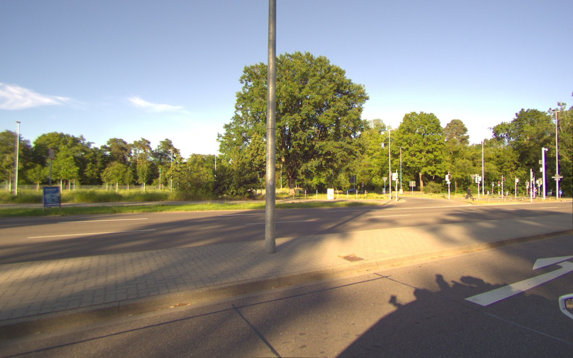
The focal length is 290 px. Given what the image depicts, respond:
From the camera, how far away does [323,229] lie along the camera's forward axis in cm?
887

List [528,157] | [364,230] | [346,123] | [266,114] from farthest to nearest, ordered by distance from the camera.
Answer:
[528,157] → [346,123] → [364,230] → [266,114]

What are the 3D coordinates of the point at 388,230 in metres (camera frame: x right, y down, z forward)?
(2.74, 1.30, 8.05)

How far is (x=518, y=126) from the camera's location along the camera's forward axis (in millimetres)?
75428

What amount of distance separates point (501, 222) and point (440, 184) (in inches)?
2824

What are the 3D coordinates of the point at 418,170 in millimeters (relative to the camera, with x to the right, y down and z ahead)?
(34991, -2677, 79362)

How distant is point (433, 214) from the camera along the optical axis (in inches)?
559

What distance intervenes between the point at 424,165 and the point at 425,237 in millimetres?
74398

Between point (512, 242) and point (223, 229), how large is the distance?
7.75 m

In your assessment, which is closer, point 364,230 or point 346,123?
point 364,230

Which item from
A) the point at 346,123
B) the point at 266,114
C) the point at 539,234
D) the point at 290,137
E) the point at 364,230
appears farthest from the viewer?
the point at 290,137

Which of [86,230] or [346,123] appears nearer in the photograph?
[86,230]

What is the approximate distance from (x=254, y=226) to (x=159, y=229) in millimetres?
2780

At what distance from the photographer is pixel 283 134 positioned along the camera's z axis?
4338 cm

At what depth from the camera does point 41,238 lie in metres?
7.03

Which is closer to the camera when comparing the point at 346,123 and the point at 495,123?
the point at 346,123

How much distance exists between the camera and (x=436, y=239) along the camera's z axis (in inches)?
278

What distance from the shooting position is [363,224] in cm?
1025

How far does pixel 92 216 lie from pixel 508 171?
3428 inches

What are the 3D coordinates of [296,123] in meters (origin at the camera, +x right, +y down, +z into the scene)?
(0.98, -7.03, 37.37)

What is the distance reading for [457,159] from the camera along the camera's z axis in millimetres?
76982

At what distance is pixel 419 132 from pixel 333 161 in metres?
39.2

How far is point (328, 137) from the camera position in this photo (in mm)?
44543
